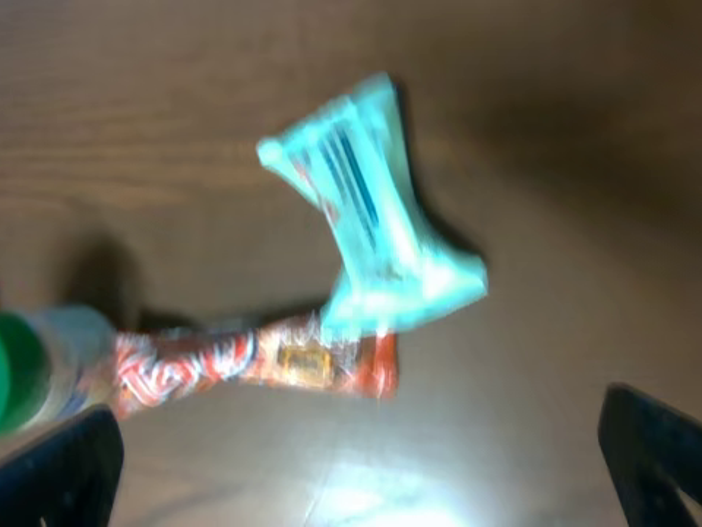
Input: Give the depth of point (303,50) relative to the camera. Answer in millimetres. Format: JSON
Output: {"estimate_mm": 290}
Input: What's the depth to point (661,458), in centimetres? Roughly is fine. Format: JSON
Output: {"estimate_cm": 8}
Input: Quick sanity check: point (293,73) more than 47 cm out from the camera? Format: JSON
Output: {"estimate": false}
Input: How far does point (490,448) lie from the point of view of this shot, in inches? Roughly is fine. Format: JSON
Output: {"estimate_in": 10}
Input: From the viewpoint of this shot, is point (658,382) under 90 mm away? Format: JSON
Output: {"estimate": false}
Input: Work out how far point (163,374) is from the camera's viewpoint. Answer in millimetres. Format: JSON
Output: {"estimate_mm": 277}
